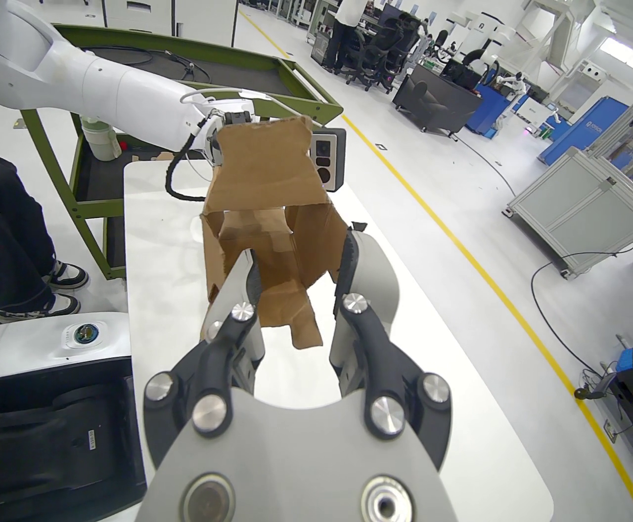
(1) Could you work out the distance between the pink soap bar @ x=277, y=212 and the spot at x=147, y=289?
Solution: No pink soap bar in view, so I can't say.
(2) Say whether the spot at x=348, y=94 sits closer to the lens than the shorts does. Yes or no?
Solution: No shorts in view, so I can't say.
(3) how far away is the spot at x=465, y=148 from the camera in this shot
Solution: approximately 364 centimetres
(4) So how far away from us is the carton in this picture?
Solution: approximately 12 centimetres
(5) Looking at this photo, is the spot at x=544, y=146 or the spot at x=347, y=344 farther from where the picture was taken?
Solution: the spot at x=544, y=146
